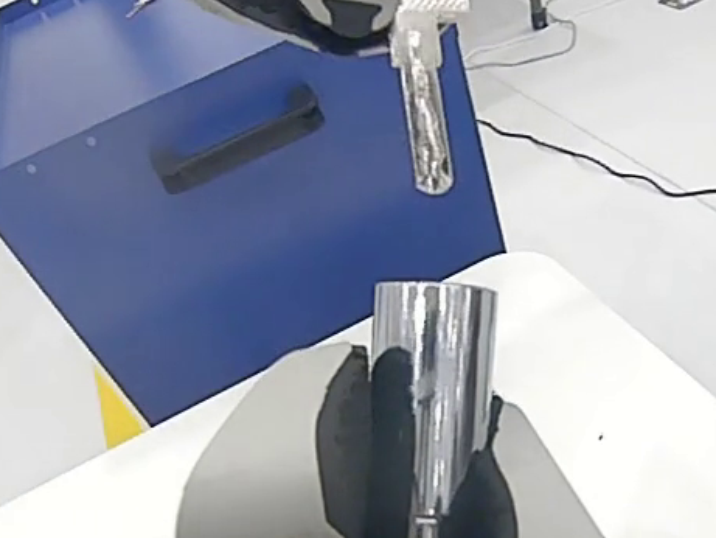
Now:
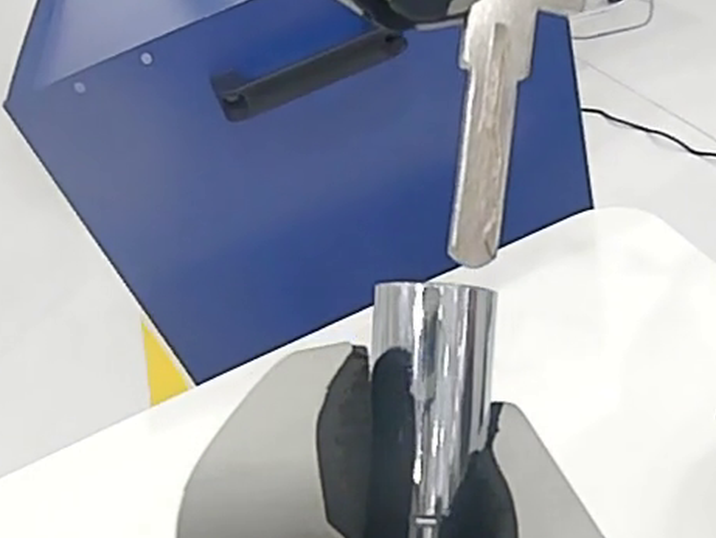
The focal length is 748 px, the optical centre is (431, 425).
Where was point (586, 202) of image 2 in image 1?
[497, 246]
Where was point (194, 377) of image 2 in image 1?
[150, 419]
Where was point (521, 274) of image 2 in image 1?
hidden
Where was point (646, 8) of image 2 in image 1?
[569, 35]
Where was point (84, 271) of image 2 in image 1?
[32, 307]
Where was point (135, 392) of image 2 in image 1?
[90, 437]
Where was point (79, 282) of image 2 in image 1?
[28, 318]
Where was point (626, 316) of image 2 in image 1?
[526, 352]
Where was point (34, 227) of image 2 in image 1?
out of view
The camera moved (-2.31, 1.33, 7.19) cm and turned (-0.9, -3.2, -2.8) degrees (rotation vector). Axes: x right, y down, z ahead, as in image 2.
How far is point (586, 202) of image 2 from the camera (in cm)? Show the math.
Match in image 1: (497, 246)
Lens distortion: small
With the camera's turn undone = (497, 246) rotated by (0.9, 3.2, 2.8) degrees = (549, 237)
Parallax in x = 549 - 586 = -37 px
Pixels from centre = 549 - 431 = 118 px
Depth = (focal length × move right - pixels from centre × move ahead) / parallax = (748 × (-2.31) - 118 × 7.19) / (-37) = (-1727.88 - 848.42) / (-37) = -2576.3 / (-37) = 69.6 cm
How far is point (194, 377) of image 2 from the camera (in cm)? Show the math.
Match in image 1: (150, 419)
Lens distortion: small
With the camera's turn undone = (150, 419) rotated by (0.9, 3.2, 2.8) degrees = (198, 395)
Parallax in y = 395 - 377 = 18 px
Pixels from centre = 395 - 425 = -30 px
Depth = (focal length × move down - pixels from centre × move ahead) / parallax = (748 × 1.33 - (-30) × 7.19) / 18 = (994.84 - (-215.7)) / 18 = 1210.54 / 18 = 67.3 cm
